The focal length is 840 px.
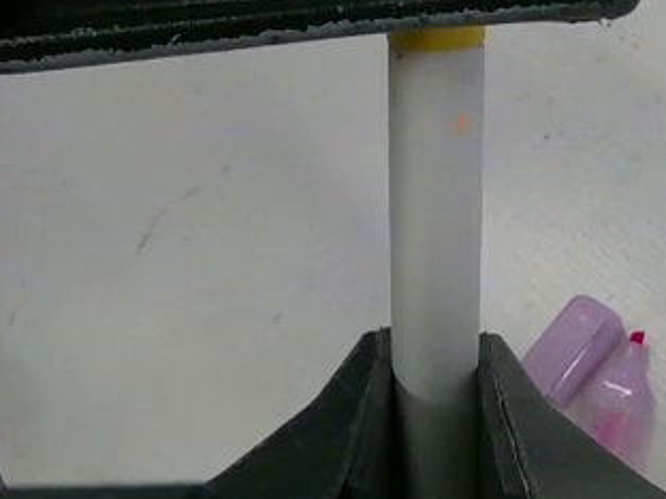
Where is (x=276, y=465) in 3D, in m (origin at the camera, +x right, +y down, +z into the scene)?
(-0.006, 0.023, 0.090)

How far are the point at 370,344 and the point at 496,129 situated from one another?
9.94 inches

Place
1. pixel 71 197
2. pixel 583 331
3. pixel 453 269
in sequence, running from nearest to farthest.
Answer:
pixel 453 269, pixel 583 331, pixel 71 197

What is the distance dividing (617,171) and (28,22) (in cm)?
28.8

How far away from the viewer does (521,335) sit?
0.324 metres

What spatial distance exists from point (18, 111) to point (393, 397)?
18.34 inches

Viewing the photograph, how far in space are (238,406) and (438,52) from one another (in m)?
0.289

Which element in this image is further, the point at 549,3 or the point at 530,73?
the point at 530,73

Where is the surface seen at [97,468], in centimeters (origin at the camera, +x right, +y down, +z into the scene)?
(-10.3, 9.6, 38.9)

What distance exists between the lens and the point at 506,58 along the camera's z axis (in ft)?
1.261

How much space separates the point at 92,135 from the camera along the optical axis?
48.9 cm

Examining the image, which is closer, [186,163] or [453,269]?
[453,269]

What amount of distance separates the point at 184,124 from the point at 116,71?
0.076 meters

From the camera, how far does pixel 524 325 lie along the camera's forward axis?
326 millimetres

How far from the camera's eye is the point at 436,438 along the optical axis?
0.391ft

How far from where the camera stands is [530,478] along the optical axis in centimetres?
8.4

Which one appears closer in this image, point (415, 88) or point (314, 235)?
point (415, 88)

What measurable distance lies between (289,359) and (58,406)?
0.121 m

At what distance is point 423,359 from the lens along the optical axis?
116 mm

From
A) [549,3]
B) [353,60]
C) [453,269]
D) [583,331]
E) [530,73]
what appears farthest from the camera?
[353,60]

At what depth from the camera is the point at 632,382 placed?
0.286 m

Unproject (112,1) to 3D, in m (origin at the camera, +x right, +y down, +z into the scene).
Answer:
(-0.022, -0.025, 0.087)

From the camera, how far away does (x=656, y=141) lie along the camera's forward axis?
1.092ft
